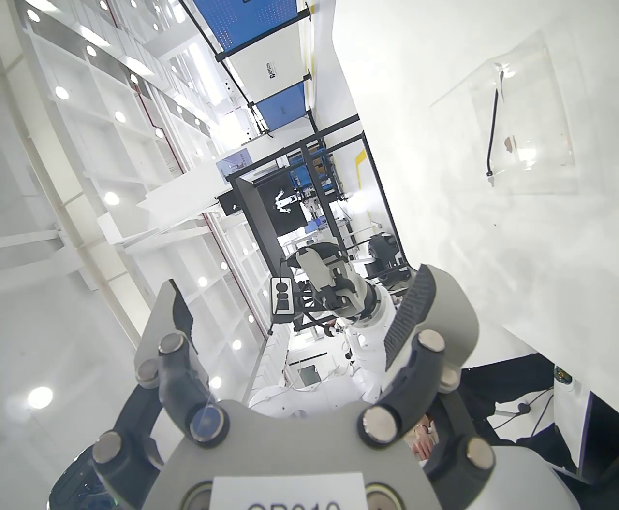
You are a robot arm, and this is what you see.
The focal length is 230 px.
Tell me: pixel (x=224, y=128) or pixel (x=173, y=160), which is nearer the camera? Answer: Pixel (x=173, y=160)
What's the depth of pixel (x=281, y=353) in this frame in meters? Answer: About 4.4 meters
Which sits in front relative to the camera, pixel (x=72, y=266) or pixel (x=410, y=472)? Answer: Pixel (x=410, y=472)
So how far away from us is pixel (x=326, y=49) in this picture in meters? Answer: About 2.4 meters
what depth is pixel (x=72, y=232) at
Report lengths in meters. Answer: About 2.3 meters
